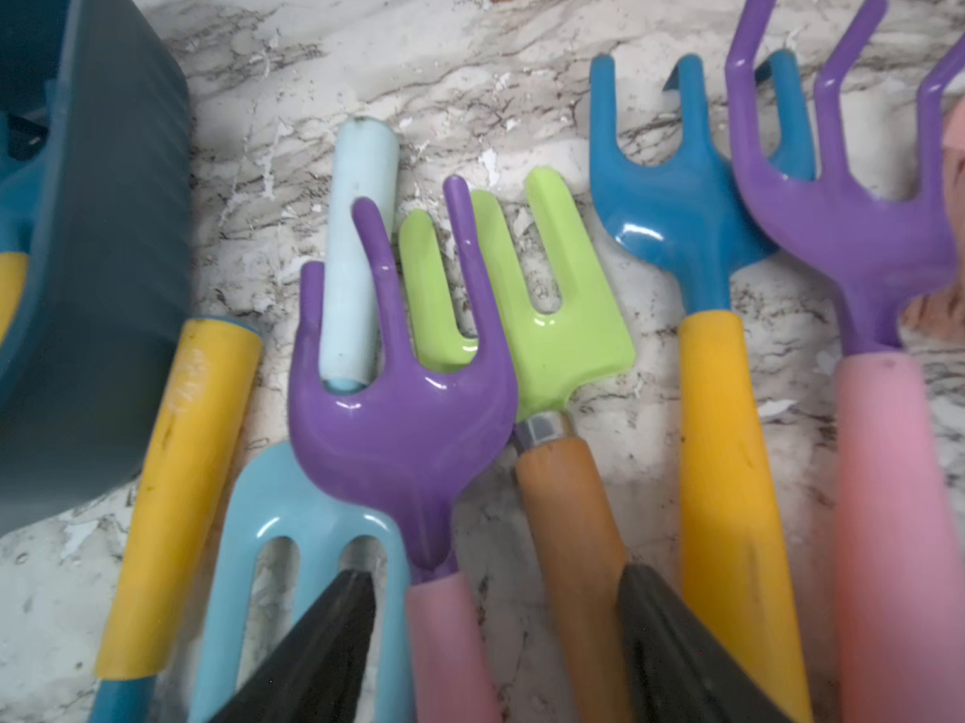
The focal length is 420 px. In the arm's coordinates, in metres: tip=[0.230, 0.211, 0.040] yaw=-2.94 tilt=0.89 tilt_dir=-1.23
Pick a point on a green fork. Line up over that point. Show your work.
Green fork: pixel (570, 349)
Spot straight below the gripper: (504, 587)
Offset right in the image ~ 0.024 m
Offset up in the image ~ 0.066 m
Image right, in the arm's axes = (cos(yaw), sin(yaw)) = (cos(-2.94), sin(-2.94)) = (-0.980, -0.200)
Image up, in the arm's axes = (-sin(yaw), cos(yaw)) = (0.200, -0.980)
Move = offset right * image right + offset up * image up = 0.024 * (-0.980, -0.200) + 0.066 * (0.200, -0.980) = (-0.010, -0.069) m
Goal = tip + move = (0.230, 0.211) + (-0.010, -0.069) = (0.220, 0.142) m
Length of the move = sqrt((-0.010)**2 + (-0.069)**2) = 0.070 m
Lined up already (within 0.02 m)? 0.070 >= 0.02, so no
